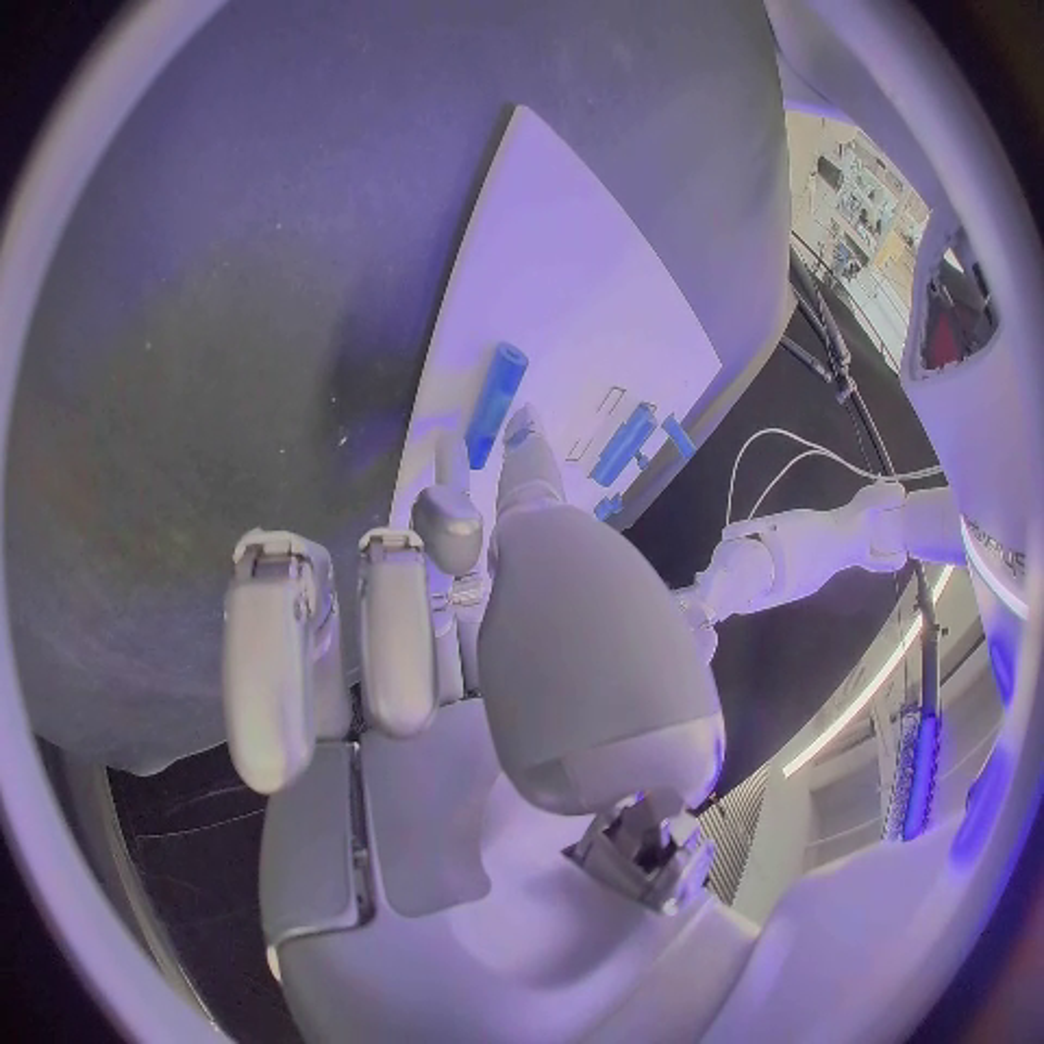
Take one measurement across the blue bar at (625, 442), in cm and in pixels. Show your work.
Physical size ~ 6.3 cm
Edges: (596, 481), (652, 409)
Size in the image = sqrt((652 - 596)**2 + (481 - 409)**2) = 91 px
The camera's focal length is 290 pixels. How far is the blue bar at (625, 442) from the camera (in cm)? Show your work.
Distance = focal length * physical size / size in the image = 290 * 6.3 / 91 = 20.1 cm
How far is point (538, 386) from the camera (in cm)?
14.8
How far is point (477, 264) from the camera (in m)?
0.09
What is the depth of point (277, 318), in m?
0.06
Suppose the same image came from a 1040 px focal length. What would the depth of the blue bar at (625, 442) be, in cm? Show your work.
Distance = focal length * physical size / size in the image = 1040 * 6.3 / 91 = 72.0 cm
